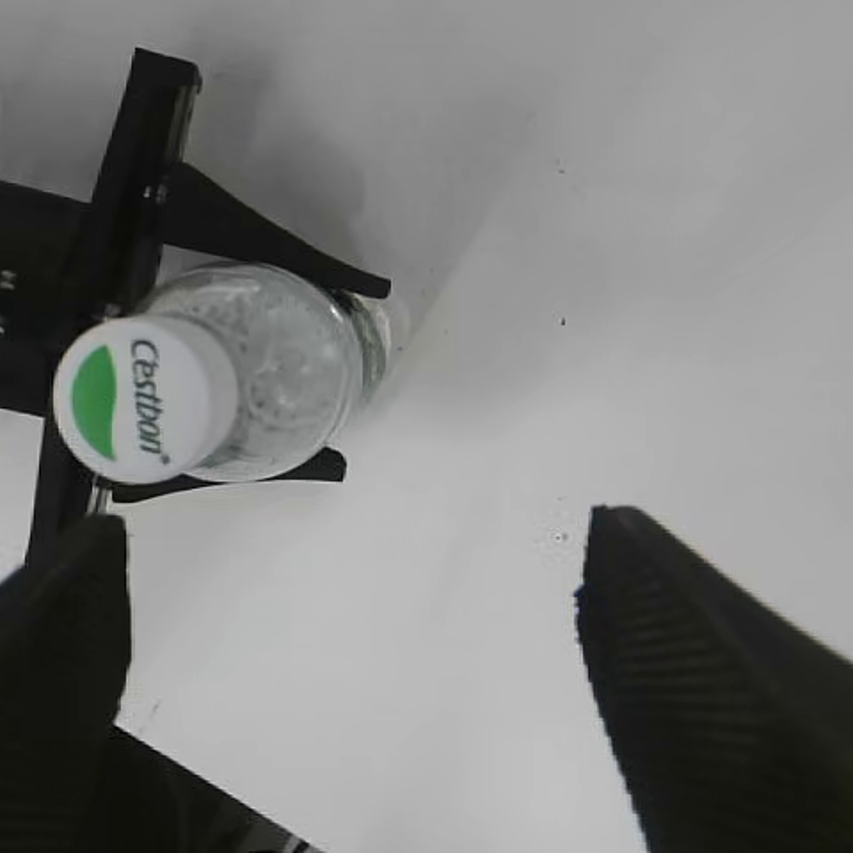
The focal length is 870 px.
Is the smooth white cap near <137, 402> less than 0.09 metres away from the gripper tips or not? yes
